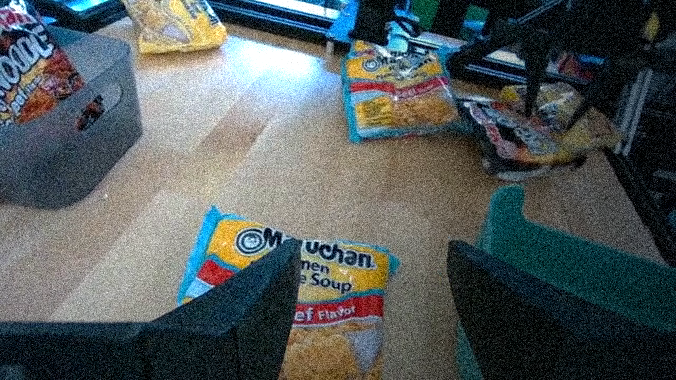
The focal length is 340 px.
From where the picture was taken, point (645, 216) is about 378 millimeters away.
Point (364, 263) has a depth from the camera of 243 millimeters.
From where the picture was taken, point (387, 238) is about 297 millimeters away.
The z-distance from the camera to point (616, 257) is 259 millimeters.
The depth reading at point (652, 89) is 516 millimeters.
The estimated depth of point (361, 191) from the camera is 333 millimeters.
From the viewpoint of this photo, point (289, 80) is 461 millimeters away.
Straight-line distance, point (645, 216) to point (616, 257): 177 millimeters.
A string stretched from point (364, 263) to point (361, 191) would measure 103 millimeters.
